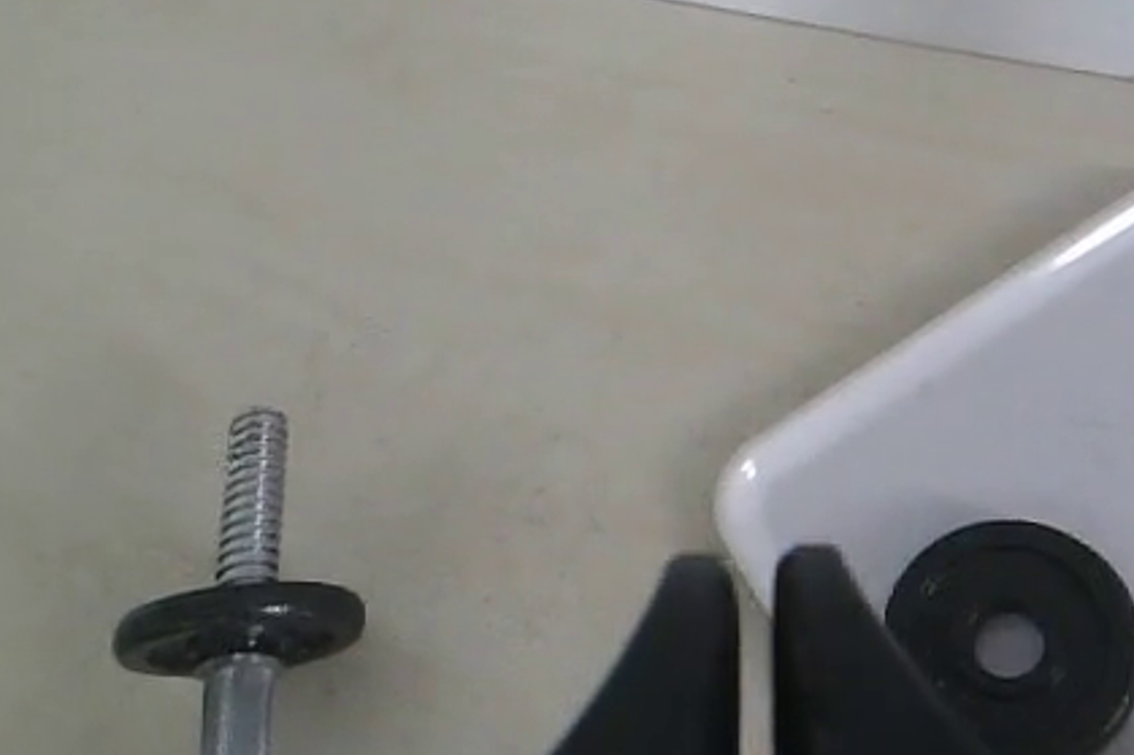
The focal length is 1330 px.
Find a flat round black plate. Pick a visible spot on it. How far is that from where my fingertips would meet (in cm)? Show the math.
Where the fingertips would meet: at (743, 640), depth ≈ 12.0 cm
Flat round black plate: at (1016, 648), depth ≈ 49.5 cm
Forward = object depth − fingertip depth = 49.5 − 12.0 = 37.5 cm
Right of the fingertips ≈ 9.9 cm
Down from the fingertips ≈ 10.2 cm
Straight-line distance = √(forward² + right² + down²) = √(37.5² + 9.9² + 10.2²) = 40.1 cm
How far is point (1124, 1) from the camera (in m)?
0.602
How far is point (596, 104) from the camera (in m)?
0.734
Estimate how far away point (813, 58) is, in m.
0.713
